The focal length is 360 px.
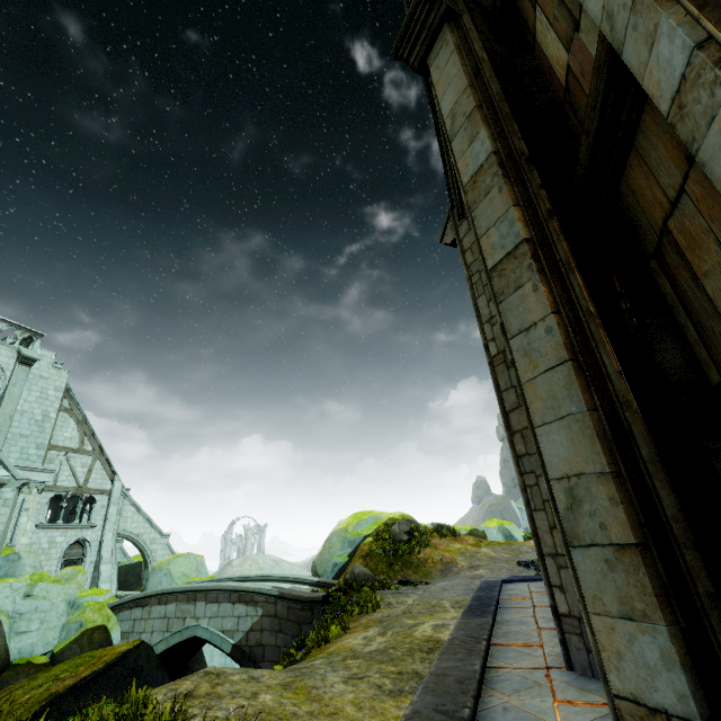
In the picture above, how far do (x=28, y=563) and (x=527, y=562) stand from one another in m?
22.9

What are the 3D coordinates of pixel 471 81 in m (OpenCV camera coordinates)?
(1.32, -3.33, 4.30)

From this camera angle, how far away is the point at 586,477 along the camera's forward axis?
247cm

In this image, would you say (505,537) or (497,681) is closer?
(497,681)

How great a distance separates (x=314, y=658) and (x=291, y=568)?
5449 cm

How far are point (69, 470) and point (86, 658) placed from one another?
823 inches

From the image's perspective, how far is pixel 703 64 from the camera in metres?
1.70

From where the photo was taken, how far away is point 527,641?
6312 millimetres

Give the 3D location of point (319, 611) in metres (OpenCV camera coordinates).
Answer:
(-1.56, 9.50, 13.66)

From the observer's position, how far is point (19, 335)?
19.1 meters

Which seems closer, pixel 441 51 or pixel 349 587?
pixel 441 51

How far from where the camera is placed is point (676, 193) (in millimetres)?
2545

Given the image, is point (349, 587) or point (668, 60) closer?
point (668, 60)

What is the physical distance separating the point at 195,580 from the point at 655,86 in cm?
2651

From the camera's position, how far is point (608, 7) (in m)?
2.32

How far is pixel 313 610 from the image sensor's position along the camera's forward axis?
45.1 ft

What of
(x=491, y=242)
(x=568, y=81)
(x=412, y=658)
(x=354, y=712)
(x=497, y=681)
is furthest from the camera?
(x=412, y=658)

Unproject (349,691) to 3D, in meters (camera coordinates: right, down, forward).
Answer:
(-0.15, 4.59, 5.00)

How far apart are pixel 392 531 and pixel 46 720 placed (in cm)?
1578

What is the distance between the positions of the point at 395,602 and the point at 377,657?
5650mm

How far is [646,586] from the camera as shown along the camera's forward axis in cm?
209

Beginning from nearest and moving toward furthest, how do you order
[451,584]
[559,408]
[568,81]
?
1. [559,408]
2. [568,81]
3. [451,584]

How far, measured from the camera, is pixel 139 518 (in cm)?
2625
